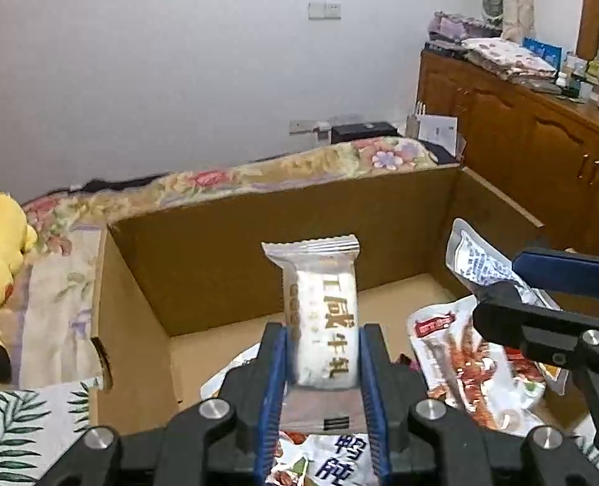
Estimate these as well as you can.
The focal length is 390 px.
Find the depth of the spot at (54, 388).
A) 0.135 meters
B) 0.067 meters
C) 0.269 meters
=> C
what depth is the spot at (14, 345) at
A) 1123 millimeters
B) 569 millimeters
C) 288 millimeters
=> B
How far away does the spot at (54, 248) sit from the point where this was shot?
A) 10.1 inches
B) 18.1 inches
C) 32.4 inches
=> C
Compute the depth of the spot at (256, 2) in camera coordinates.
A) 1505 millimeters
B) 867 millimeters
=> A
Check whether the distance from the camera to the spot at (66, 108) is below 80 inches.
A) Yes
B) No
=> A
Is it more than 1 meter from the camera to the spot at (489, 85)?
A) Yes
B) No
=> A
